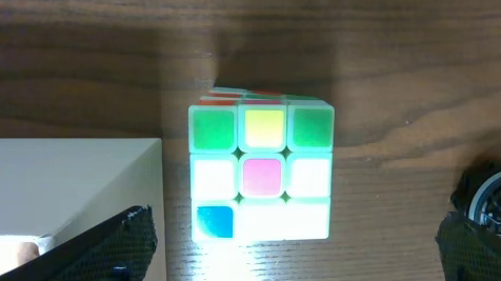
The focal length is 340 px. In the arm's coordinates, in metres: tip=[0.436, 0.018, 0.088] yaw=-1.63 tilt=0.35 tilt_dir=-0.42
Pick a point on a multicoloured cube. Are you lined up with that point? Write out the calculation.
Multicoloured cube: pixel (259, 131)
Going straight down, the gripper lands at: (279, 190)
Gap right in the image ≈ -0.007 m
Gap up in the image ≈ 0.025 m
Image right, in the arm's axes = (cos(yaw), sin(yaw)) = (cos(-1.63), sin(-1.63)) = (-0.059, -0.998)
Image up, in the arm's axes = (-sin(yaw), cos(yaw)) = (0.998, -0.059)
Move = gap right * image right + gap up * image up = -0.007 * (-0.059, -0.998) + 0.025 * (0.998, -0.059) = (0.025, 0.006) m
Goal = tip + move = (0.436, 0.018) + (0.025, 0.006) = (0.461, 0.024) m
Length of the move = sqrt(0.025^2 + 0.006^2) = 0.026 m
Lined up (within 0.02 m)? 0.026 >= 0.02, so no
